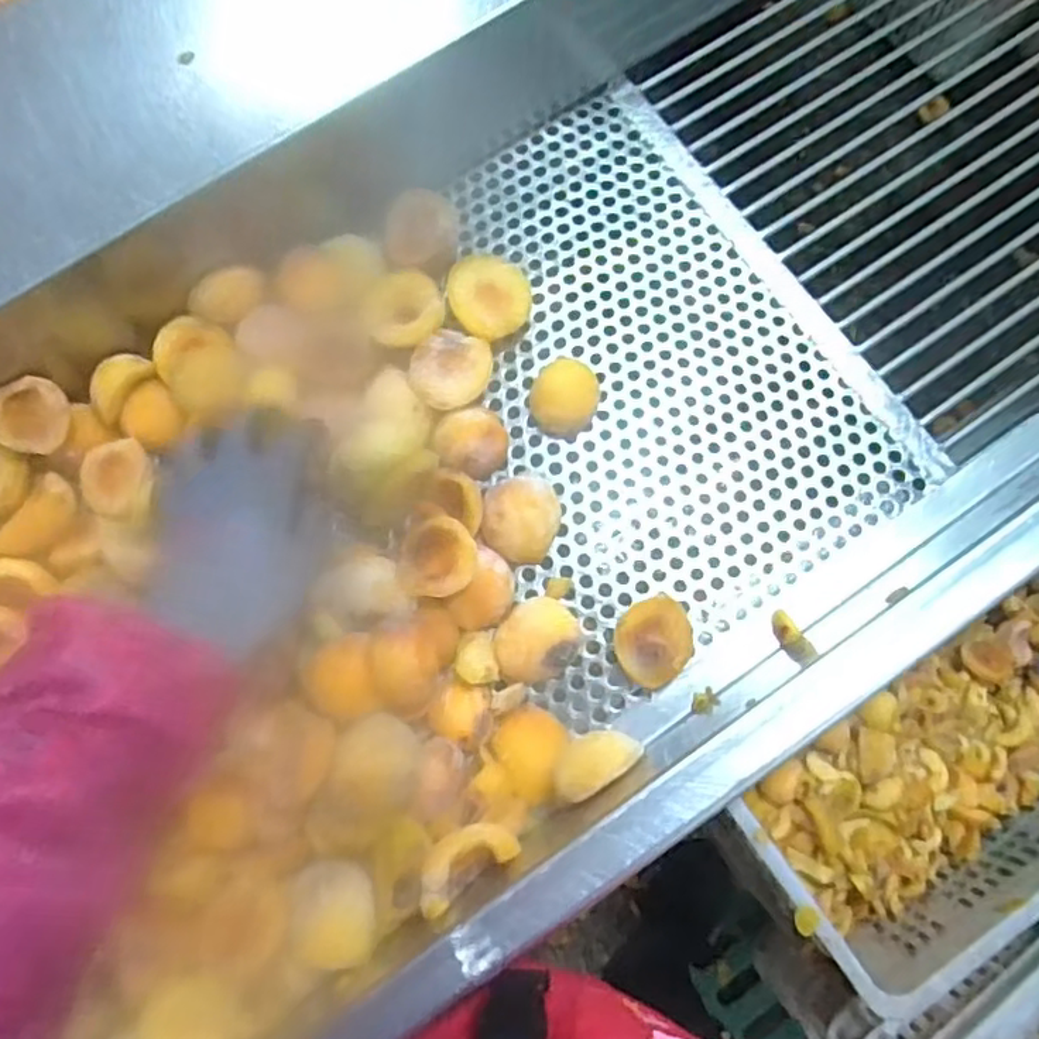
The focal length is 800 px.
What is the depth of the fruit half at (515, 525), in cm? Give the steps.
Edge pixels: (520, 475), (520, 565)
Physical span ≈ 6.3 cm
Span in pixels = 565 − 475 = 90 px
Depth = focal length × physical span / span in pixels = 800 × 6.3 / 90 = 56.0 cm
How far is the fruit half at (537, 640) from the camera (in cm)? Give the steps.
Edge pixels: (493, 640), (582, 640)
Physical span ≈ 6.1 cm
Span in pixels = 582 − 493 = 89 px
Depth = focal length × physical span / span in pixels = 800 × 6.1 / 89 = 54.8 cm
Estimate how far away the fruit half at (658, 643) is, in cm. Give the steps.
Edge pixels: (655, 595), (655, 691)
Physical span ≈ 6.5 cm
Span in pixels = 691 − 595 = 96 px
Depth = focal length × physical span / span in pixels = 800 × 6.5 / 96 = 54.2 cm
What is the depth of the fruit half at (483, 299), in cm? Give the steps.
Edge pixels: (491, 255), (491, 343)
Physical span ≈ 6.5 cm
Span in pixels = 343 − 255 = 88 px
Depth = focal length × physical span / span in pixels = 800 × 6.5 / 88 = 59.1 cm
